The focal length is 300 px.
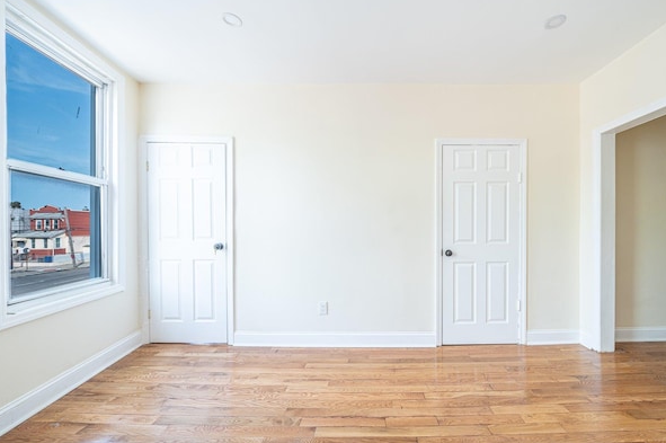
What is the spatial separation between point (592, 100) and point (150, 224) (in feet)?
14.5

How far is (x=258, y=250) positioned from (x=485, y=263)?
7.39 ft

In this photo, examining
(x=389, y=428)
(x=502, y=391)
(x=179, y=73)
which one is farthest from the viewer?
(x=179, y=73)

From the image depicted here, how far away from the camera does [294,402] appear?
79.8 inches

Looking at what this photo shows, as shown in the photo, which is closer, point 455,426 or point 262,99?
point 455,426

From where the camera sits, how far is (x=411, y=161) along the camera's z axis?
299cm

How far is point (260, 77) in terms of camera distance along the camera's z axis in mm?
2880

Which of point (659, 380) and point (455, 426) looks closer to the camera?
point (455, 426)

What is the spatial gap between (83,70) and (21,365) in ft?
7.18

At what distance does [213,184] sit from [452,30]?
7.92 feet

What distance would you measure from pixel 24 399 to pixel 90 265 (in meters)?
1.05

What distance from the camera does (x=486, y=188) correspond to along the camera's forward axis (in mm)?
2981

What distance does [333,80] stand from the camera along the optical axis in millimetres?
2925

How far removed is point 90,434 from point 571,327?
13.0 feet

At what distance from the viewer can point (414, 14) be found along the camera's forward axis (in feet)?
6.57

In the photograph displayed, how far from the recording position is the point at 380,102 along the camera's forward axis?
2990 millimetres

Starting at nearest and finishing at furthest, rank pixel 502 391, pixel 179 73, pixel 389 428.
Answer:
1. pixel 389 428
2. pixel 502 391
3. pixel 179 73

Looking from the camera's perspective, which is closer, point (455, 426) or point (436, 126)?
point (455, 426)

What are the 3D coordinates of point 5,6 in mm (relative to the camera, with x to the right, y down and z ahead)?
(-1898, -1245, 1776)

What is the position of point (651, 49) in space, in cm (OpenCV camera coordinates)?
(235, -127, 223)

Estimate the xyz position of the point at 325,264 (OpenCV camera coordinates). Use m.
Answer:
(-0.08, 0.43, 3.00)

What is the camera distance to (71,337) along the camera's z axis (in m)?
2.23

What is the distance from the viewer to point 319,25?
2126 millimetres
